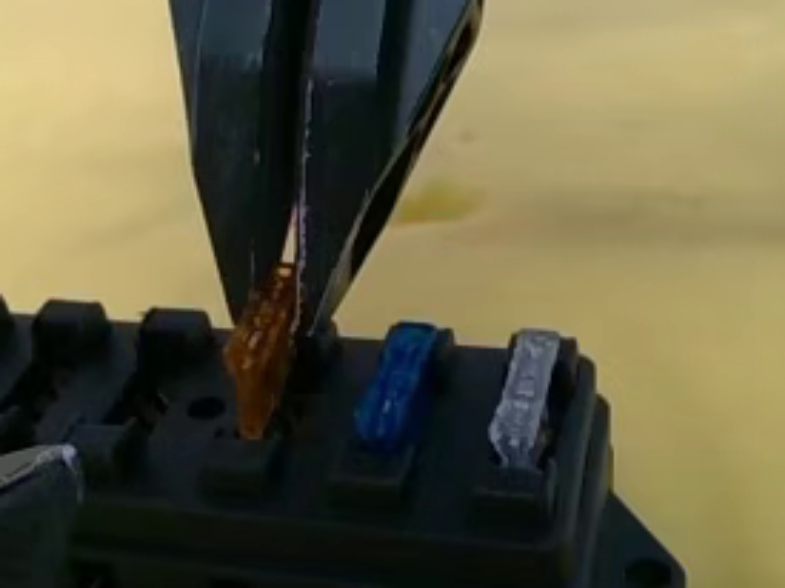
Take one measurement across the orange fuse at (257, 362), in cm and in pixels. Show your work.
Real size ≈ 1.9 cm
Opposite edges: (247, 438), (269, 274)
Size in the image = √((269 − 247)² + (438 − 274)²) = 165 px
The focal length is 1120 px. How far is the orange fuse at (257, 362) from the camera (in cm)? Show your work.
Distance from the camera = focal length × real size / size in the image = 1120 × 1.9 / 165 = 12.9 cm
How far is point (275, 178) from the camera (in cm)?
12.1
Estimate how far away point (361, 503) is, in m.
0.120
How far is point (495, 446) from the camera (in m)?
0.120
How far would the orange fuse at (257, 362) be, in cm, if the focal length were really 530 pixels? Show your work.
Distance from the camera = focal length × real size / size in the image = 530 × 1.9 / 165 = 6.1 cm
